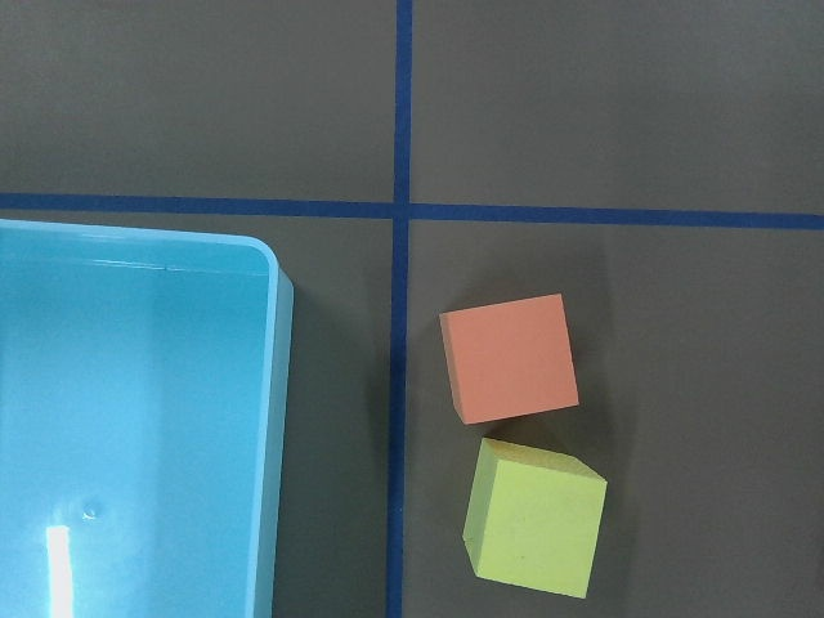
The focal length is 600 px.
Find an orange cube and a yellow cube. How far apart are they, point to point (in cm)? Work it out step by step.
Orange cube: pixel (511, 357), depth ≈ 32.0 cm
Yellow cube: pixel (534, 519), depth ≈ 32.1 cm
Offset in the image plane ≈ 8.8 cm
Depth offset = 32.1 - 32.0 = 0.1 cm
Distance = √(offset in the image plane² + depth offset²) = √(8.8² + 0.1²) = 8.8 cm
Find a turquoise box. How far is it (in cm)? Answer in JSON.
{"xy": [130, 426], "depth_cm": 37.0}
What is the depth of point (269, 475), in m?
0.30
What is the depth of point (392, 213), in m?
0.38
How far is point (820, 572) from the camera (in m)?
0.39
